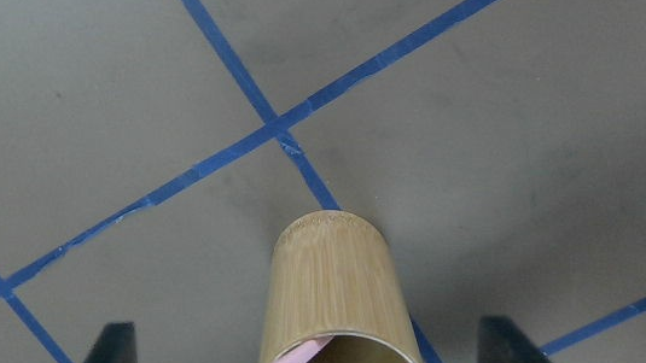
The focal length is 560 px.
[request] What side-to-side motion aligns the claw with the cup at (333, 274)? Roughly is fine.
[reply] right by 26 mm
[request] If the hand keeps moving straight where it points, how far until the fingertips are level with the cup at (333, 274)? Roughly is fine.
[reply] 136 mm
